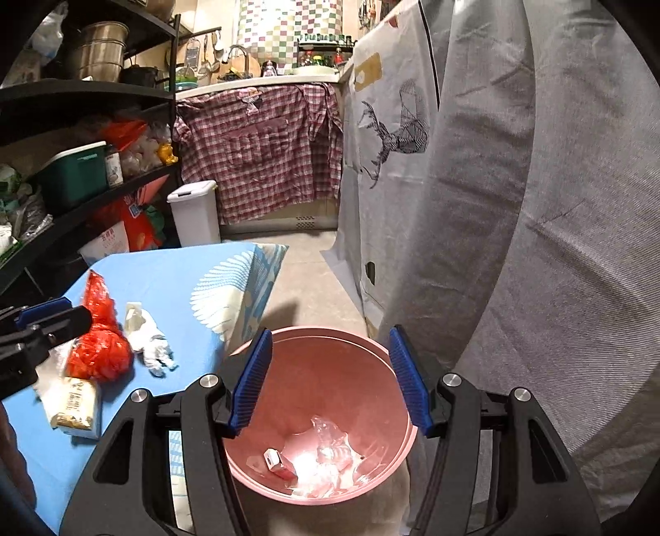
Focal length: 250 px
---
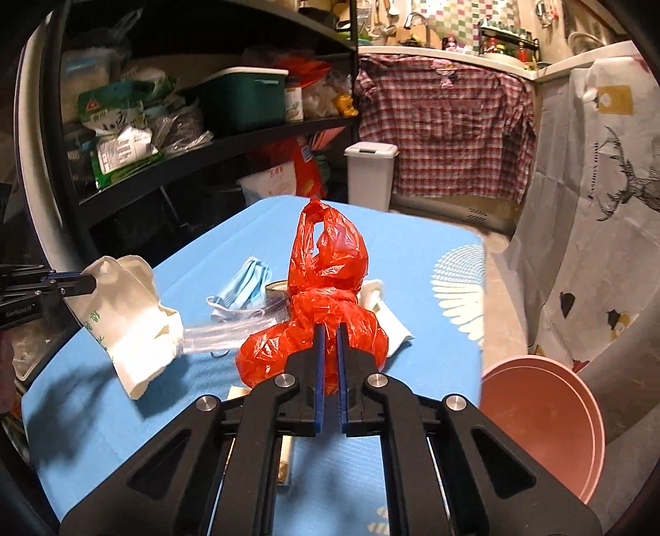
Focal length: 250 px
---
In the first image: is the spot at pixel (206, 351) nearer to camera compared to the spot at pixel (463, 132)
No

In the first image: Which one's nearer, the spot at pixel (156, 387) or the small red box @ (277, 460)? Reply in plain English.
The closer one is the spot at pixel (156, 387).

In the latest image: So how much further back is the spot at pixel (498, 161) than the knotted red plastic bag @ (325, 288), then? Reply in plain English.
Around 68.0 cm, I think.

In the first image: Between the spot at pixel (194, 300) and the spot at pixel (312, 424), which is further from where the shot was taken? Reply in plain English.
The spot at pixel (312, 424) sits farther back.

